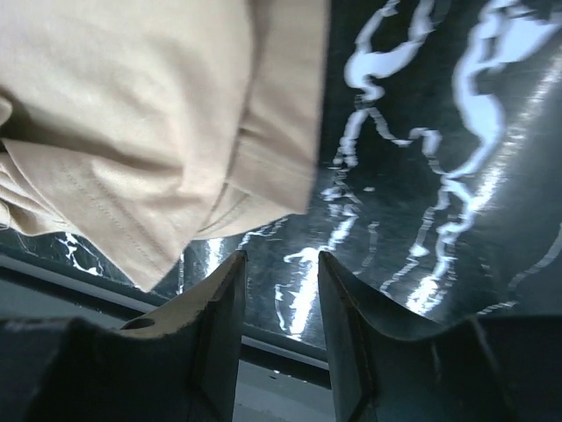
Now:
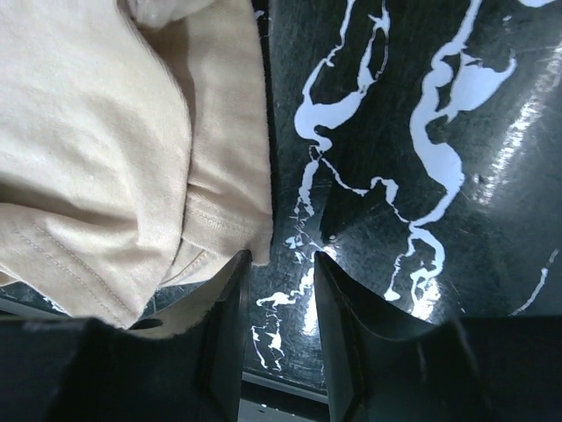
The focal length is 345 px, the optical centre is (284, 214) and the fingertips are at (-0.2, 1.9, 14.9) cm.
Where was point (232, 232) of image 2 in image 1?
[278, 176]
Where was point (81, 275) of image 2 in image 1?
[120, 219]
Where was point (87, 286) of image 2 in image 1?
[125, 230]
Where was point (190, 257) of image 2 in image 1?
[231, 203]
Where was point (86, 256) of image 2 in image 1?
[126, 201]
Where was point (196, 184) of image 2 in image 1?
[247, 128]
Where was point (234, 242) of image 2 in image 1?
[278, 187]
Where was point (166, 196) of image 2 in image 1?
[217, 138]
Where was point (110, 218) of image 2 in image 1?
[152, 164]
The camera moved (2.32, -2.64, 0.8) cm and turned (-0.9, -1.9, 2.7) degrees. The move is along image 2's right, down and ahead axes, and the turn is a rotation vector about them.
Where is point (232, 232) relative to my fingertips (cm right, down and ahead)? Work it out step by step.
Same point in image 1: (278, 176)
Lens distortion: small
Without the rotation = (278, 176) rotated by (0.9, 1.9, -2.7) degrees = (288, 171)
Shift in y = 171 - 232 = -61 px
Pixels from centre = 171 - 214 = -43 px
Depth = (focal length × move down - pixels from centre × move ahead) / shift = (345 × (-2.64) - (-43) × 0.8) / (-61) = (-910.8 - (-34.4)) / (-61) = -876.4 / (-61) = 14.4 cm
Right of the camera = (x - centre x) × depth / focal length = (232 - 284) × 14.4 / 345 = -2.2 cm
Down from the camera = (y - centre y) × depth / focal length = (232 - 214) × 14.4 / 345 = 0.8 cm
From the fingertips = (right, down, depth) - fingertips = (-2.2, 0.8, 14.4) - (-0.2, 1.9, 14.9) = (-2.0, -1.1, -0.5) cm
Between the fingers? maybe
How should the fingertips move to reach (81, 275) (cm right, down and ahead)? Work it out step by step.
Same point in image 1: (120, 219)
Lens distortion: small
Without the rotation = (120, 219) rotated by (0.9, 1.9, -2.7) degrees = (134, 221)
Shift in y = 221 - 275 = -54 px
Pixels from centre = 221 - 214 = 7 px
Depth = (focal length × move down - pixels from centre × move ahead) / shift = (345 × (-2.64) - 7 × 0.8) / (-54) = (-910.8 - 5.6) / (-54) = -916.4 / (-54) = 17.0 cm
Right of the camera = (x - centre x) × depth / focal length = (81 - 284) × 17.0 / 345 = -10.0 cm
Down from the camera = (y - centre y) × depth / focal length = (275 - 214) × 17.0 / 345 = 3.0 cm
From the fingertips = (right, down, depth) - fingertips = (-10.0, 3.0, 17.0) - (-0.2, 1.9, 14.9) = (-9.8, 1.1, 2.1) cm
Between the fingers? no
